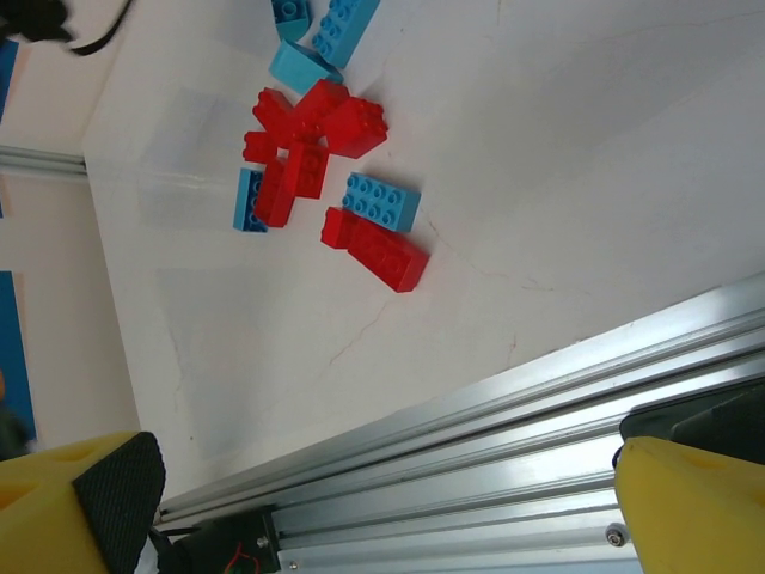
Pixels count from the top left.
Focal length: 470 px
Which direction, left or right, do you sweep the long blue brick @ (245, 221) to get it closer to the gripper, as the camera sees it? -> right
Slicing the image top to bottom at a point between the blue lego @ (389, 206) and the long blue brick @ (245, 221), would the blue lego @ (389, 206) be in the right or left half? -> right
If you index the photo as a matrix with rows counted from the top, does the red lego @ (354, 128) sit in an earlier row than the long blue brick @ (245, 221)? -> yes
